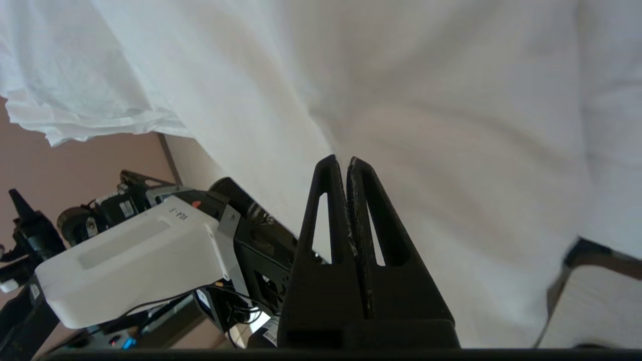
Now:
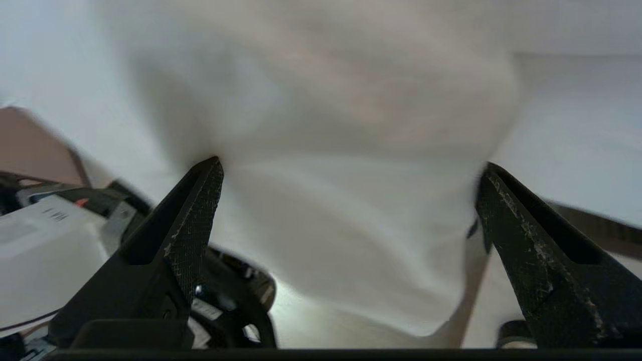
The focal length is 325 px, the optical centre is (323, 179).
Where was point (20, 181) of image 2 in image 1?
[145, 182]
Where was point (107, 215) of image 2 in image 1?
[218, 218]
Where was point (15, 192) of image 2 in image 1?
[145, 192]
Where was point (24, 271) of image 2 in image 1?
[164, 260]
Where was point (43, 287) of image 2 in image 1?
[176, 273]
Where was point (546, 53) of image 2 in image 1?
[629, 158]
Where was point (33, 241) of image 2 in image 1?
[168, 237]
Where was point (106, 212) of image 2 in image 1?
[216, 214]
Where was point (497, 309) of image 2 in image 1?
[574, 333]
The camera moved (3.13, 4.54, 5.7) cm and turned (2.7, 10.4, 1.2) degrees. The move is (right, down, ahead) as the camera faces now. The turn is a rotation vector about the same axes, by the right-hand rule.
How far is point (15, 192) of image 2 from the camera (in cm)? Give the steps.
In image 1: (145, 192)
Lens distortion: small
Corrected for the turn = (145, 192) rotated by (-2.7, -10.4, -1.2) degrees = (58, 215)
Disparity in x = 58 − 15 = 43 px
Pixels from centre = 58 − 323 = -265 px
Depth = (focal length × move right − pixels from centre × move ahead) / disparity = (325 × 3.13 − (-265) × 5.7) / 43 = (1017.25 − (-1510.5)) / 43 = 2527.75 / 43 = 58.8 cm
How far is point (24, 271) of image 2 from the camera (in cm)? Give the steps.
In image 1: (164, 260)
Lens distortion: small
Corrected for the turn = (164, 260) rotated by (-2.7, -10.4, -1.2) degrees = (82, 292)
Disparity in x = 82 − 24 = 58 px
Pixels from centre = 82 − 323 = -241 px
Depth = (focal length × move right − pixels from centre × move ahead) / disparity = (325 × 3.13 − (-241) × 5.7) / 58 = (1017.25 − (-1373.7)) / 58 = 2390.95 / 58 = 41.2 cm
